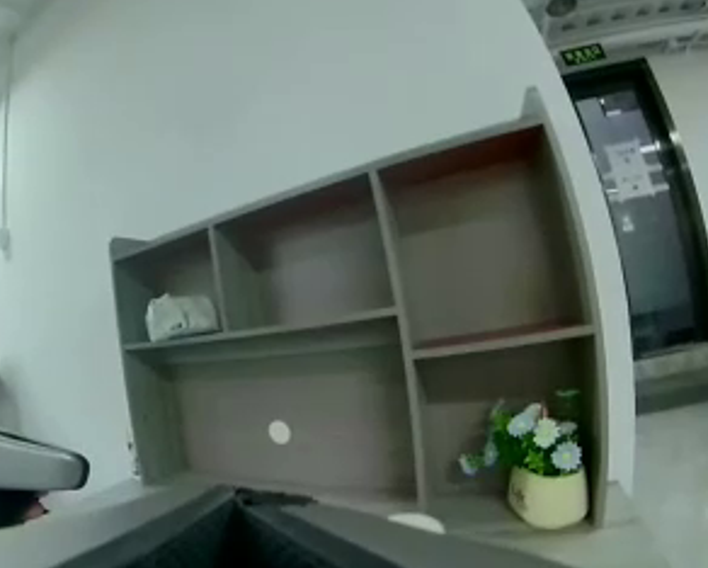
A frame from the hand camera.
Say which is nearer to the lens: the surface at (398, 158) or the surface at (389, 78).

The surface at (398, 158).

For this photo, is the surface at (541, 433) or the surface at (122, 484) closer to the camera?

The surface at (541, 433).

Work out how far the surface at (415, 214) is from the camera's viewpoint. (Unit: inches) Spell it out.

Twenty-six inches.

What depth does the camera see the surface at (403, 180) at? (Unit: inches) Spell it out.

Twenty-five inches.

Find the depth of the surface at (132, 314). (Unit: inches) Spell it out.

Twenty-nine inches.

